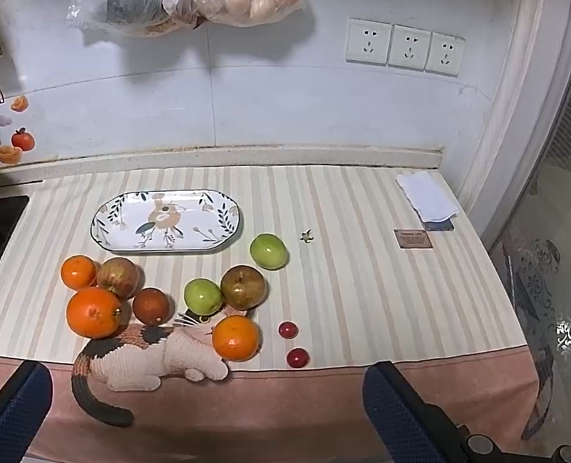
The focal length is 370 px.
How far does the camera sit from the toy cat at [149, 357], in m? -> About 0.491m
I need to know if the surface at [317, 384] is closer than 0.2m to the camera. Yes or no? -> No
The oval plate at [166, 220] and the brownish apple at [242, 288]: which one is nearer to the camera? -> The brownish apple
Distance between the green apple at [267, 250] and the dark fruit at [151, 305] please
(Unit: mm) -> About 205mm
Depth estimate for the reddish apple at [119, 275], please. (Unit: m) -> About 0.527m
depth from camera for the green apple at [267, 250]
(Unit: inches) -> About 23.9in
